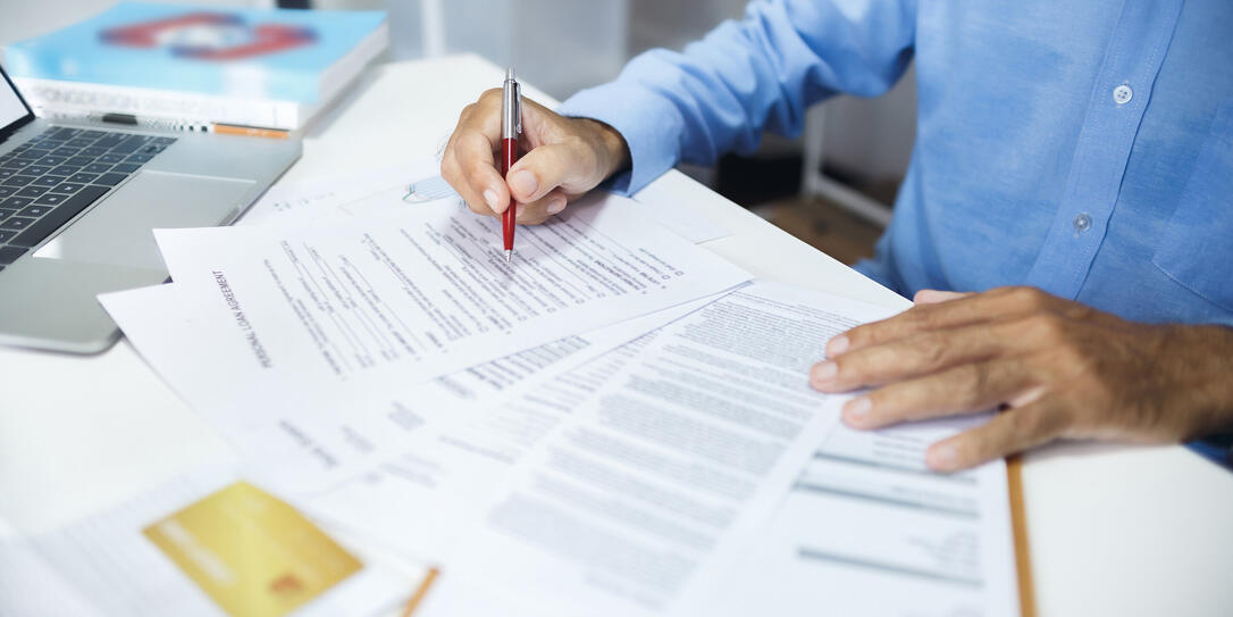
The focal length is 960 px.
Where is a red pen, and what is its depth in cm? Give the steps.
Pixel: (508, 149)
Edge pixels: (508, 260), (511, 68)
Span in pixels = √((511 − 508)² + (260 − 68)²) = 192 px
True span ≈ 10.5 cm
Distance = focal length × true span ÷ span in pixels = 960 × 10.5 ÷ 192 = 52.5 cm
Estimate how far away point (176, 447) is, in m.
0.375
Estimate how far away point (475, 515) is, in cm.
34.1
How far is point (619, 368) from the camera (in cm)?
41.3
